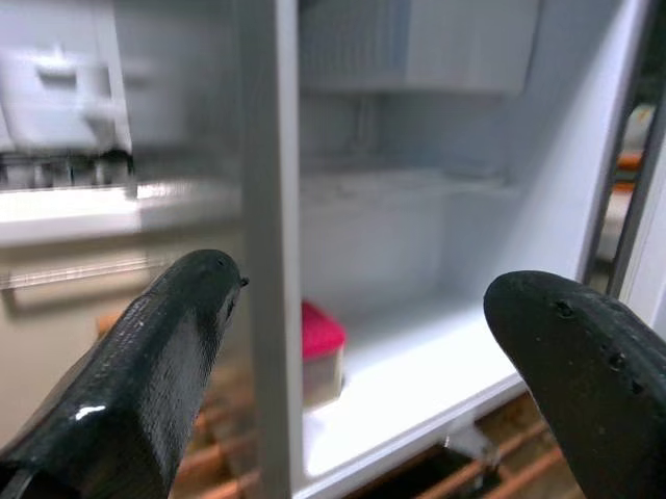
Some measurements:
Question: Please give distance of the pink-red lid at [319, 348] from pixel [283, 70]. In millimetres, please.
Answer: 235 millimetres

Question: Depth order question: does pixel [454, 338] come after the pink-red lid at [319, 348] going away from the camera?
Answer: Yes

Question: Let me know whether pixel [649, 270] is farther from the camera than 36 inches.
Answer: No

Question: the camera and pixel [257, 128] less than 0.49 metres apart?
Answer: Yes

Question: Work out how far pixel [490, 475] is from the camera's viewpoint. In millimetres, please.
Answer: 380 millimetres

